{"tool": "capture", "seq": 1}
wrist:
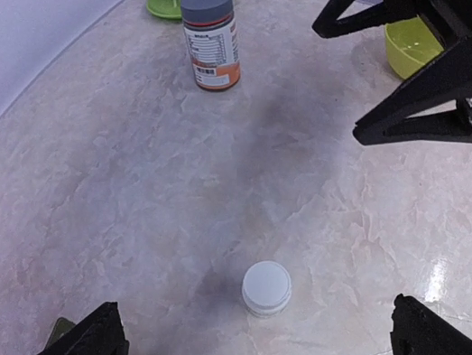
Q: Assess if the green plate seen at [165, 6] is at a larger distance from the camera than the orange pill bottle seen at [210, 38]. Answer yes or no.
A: Yes.
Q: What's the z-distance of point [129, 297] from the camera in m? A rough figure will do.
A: Around 0.24m.
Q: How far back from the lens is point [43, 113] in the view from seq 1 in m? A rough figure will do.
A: Around 0.37m.
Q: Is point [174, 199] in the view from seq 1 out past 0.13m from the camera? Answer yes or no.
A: Yes.
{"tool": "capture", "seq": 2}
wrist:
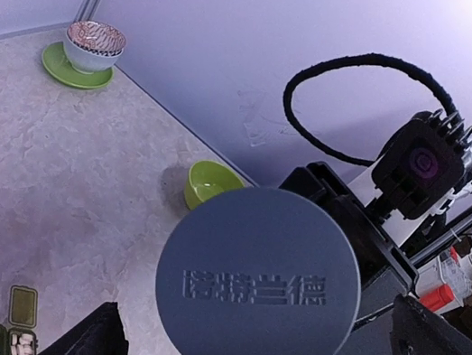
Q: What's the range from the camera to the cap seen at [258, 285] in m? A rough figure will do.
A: Around 0.07m.
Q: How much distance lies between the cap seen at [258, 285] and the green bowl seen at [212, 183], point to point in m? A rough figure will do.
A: Around 0.48m.
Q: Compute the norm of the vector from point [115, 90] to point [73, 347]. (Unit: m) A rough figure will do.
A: Around 0.59m.
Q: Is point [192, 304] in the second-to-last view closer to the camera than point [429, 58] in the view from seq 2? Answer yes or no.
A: Yes.
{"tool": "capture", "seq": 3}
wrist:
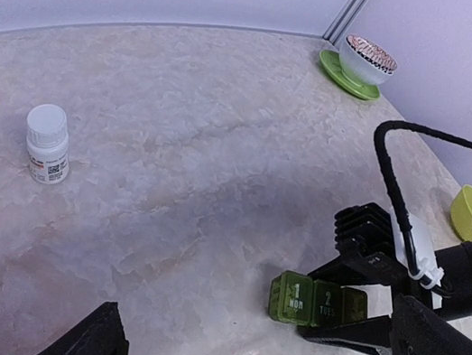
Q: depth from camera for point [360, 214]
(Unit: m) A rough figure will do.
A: Around 0.16m.
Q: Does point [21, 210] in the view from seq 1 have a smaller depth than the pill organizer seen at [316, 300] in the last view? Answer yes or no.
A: No.
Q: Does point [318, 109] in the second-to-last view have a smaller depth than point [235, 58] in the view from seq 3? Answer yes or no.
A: No.
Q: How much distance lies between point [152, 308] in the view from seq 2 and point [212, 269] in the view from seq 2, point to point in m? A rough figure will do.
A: Around 0.33m.
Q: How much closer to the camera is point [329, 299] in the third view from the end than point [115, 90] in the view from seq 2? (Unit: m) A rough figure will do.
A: 0.35m.
